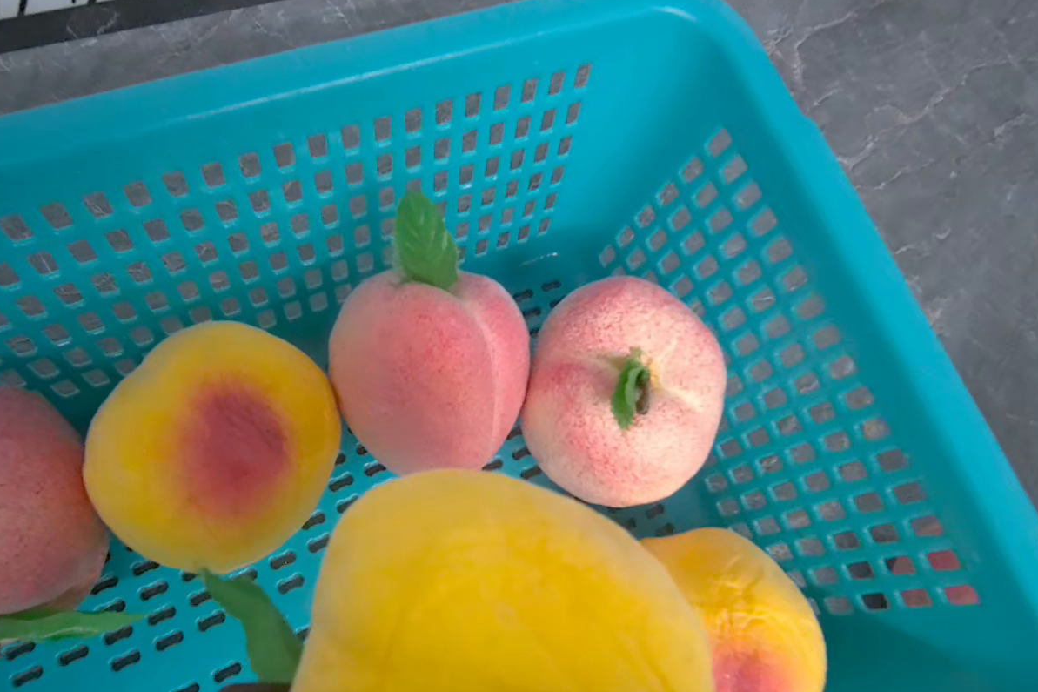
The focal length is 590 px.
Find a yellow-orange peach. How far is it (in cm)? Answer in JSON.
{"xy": [212, 434], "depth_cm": 16.6}
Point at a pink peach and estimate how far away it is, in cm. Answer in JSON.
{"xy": [619, 325], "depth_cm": 19.9}
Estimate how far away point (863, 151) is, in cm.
34.0
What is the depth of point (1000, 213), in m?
0.35
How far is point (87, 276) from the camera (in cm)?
17.9
